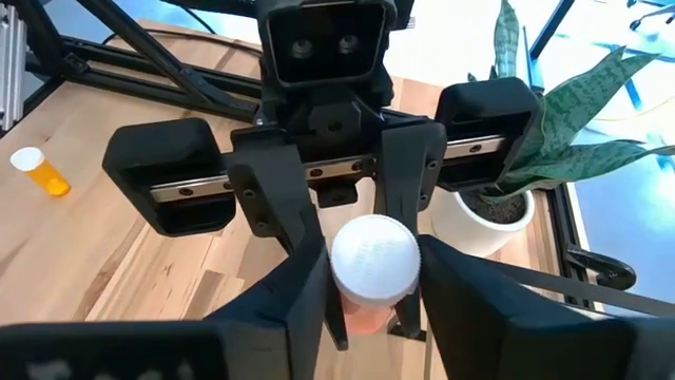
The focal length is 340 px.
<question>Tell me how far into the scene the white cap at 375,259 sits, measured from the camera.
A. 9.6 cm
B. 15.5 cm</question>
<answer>A</answer>
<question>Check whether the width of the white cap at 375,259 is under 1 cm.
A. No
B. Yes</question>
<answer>A</answer>
